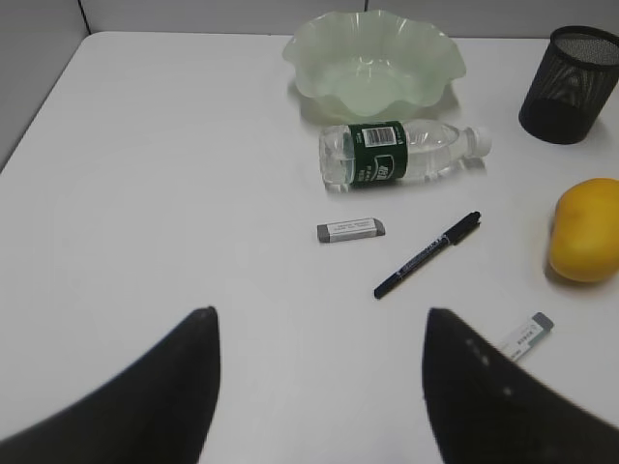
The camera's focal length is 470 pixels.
1. For an observer opposite the camera and looking at it, does the mango appear to the left of the eraser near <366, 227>?
A. no
B. yes
B. yes
2. Does moving the mango a short way to the right in the image take it farther from the bottle near <360, 154>?
A. yes
B. no
A. yes
3. If the picture were mirrored top-to-bottom, would the mango then sit nearer the top edge than the bottle near <360, 154>?
A. no
B. yes
B. yes
4. If paint floods the photo upward from the bottom, does the eraser stay clear of it longer than the bottle near <360, 154>?
A. no
B. yes
A. no
